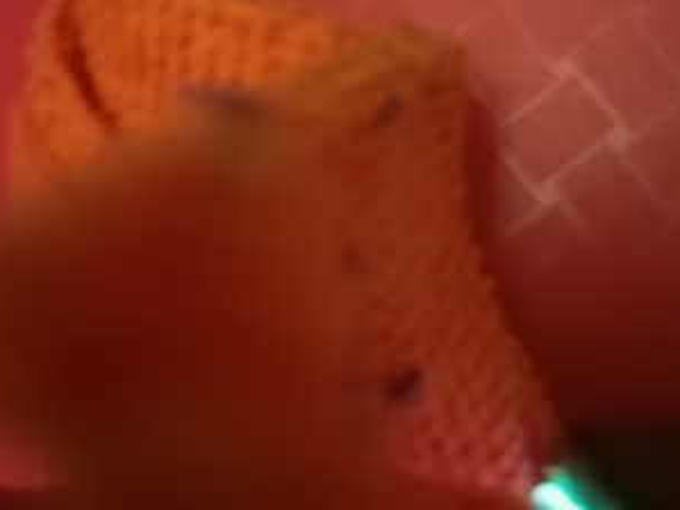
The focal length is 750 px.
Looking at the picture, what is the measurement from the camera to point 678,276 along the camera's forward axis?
0.237 ft

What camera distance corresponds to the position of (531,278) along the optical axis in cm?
7.6

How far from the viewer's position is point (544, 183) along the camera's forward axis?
0.076m

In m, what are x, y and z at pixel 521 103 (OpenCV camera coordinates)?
(0.019, -0.016, 0.077)

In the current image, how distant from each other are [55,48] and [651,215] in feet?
0.218

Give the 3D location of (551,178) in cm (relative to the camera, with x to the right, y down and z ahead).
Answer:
(2.2, -0.8, 7.6)

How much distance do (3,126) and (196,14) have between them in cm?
3.1

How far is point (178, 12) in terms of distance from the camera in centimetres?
7.9

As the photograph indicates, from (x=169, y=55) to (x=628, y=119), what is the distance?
0.156 ft

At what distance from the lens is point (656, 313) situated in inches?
2.87

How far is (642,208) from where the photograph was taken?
73mm

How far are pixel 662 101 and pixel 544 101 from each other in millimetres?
12

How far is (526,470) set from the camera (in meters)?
0.067

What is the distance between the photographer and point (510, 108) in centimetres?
7.7

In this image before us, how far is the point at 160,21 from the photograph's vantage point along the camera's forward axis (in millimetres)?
79

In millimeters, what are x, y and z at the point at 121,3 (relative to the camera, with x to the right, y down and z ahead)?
(-23, -27, 81)

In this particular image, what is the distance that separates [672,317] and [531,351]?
1.5 cm
